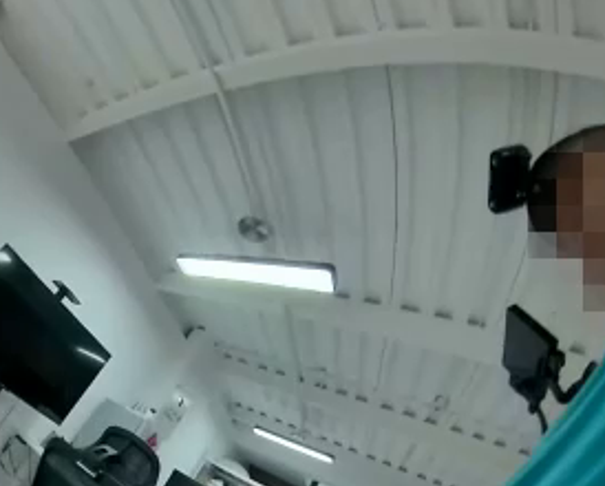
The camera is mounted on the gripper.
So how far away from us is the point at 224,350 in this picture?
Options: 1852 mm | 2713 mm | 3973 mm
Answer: 3973 mm
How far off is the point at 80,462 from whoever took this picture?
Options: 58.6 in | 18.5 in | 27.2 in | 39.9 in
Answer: 27.2 in
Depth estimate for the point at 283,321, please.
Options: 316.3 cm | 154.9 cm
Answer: 316.3 cm
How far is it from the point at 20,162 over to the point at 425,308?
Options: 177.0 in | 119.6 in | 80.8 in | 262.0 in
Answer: 119.6 in
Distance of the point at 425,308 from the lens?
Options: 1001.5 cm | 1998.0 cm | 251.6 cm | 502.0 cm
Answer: 251.6 cm
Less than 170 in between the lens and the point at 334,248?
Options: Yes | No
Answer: Yes
